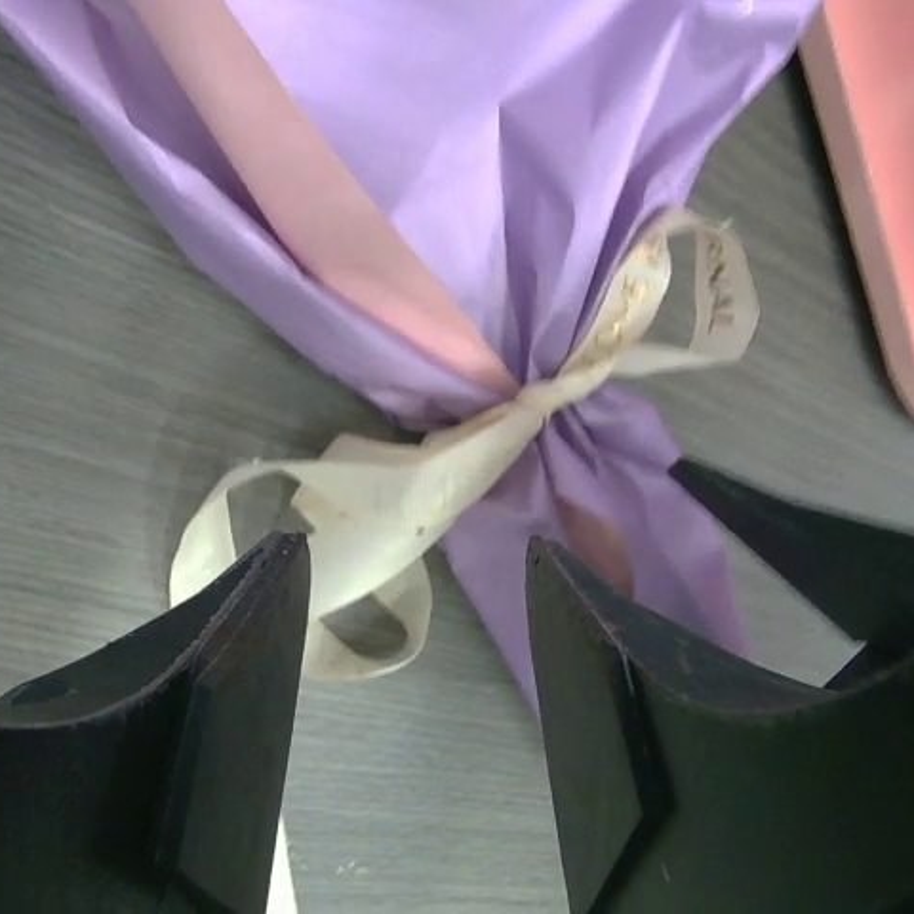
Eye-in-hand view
**Can you confirm the jaws are lined up with the cream ribbon to within 2.4 centimetres? Reply YES or NO.**
NO

**Estimate the distance from the camera to the cream ribbon.**
~20.8 centimetres

